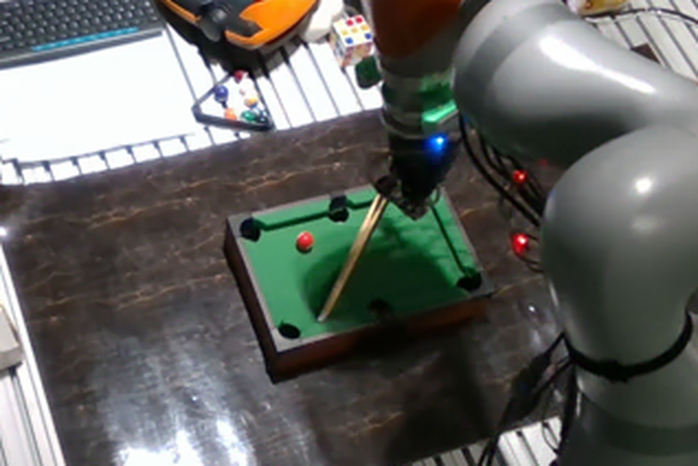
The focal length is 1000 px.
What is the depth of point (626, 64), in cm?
85.3
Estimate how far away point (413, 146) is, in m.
1.203
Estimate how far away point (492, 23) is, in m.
0.902
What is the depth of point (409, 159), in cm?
122.2
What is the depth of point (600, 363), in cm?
84.8
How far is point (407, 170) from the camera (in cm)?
125.0
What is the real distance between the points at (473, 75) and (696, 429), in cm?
37.1
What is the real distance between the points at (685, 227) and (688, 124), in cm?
9.7
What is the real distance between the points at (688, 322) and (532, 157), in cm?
20.4
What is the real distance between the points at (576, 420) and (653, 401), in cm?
10.0
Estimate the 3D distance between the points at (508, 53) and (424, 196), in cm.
44.1
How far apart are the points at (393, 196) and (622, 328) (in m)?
0.514
